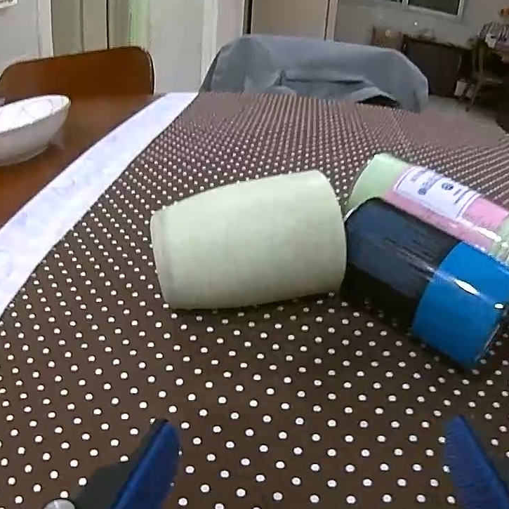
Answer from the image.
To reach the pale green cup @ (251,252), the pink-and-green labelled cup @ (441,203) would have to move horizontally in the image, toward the left.
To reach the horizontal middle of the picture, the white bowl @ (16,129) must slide right.
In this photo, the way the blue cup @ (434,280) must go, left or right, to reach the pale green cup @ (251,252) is left.
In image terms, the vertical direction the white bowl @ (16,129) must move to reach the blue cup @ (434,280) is down.
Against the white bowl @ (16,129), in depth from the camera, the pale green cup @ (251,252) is closer.
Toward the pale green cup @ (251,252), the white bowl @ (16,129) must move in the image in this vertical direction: down.
